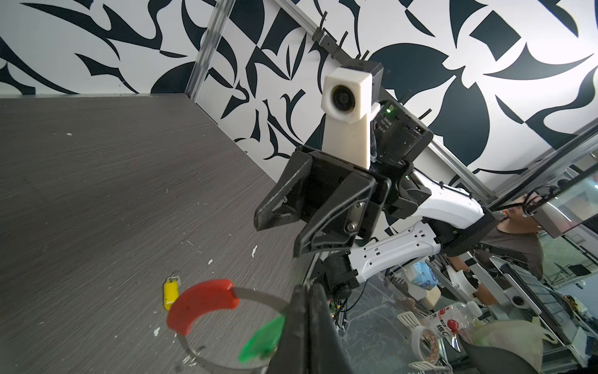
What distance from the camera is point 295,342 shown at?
0.062 m

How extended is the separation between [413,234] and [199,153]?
62.4cm

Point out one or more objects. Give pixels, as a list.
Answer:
- green key (258, 340)

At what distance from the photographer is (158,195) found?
0.473 m

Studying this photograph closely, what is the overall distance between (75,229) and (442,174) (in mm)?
877

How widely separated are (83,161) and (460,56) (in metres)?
0.912

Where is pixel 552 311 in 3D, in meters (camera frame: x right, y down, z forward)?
(0.516, 0.262, 0.439)

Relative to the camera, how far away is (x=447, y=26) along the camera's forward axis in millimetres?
545

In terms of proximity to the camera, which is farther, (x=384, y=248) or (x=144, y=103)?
(x=144, y=103)

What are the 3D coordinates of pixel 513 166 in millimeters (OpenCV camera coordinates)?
(589, -32, 596)

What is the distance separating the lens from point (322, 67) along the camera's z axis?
0.672m

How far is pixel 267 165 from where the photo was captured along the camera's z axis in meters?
0.855

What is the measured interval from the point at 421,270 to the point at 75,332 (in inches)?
34.71

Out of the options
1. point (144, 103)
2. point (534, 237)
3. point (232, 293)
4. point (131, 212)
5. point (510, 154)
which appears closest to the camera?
point (232, 293)

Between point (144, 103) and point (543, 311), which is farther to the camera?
point (144, 103)

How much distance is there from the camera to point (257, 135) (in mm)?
824

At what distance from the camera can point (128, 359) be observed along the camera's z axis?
29.3cm

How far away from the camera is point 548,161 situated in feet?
1.800
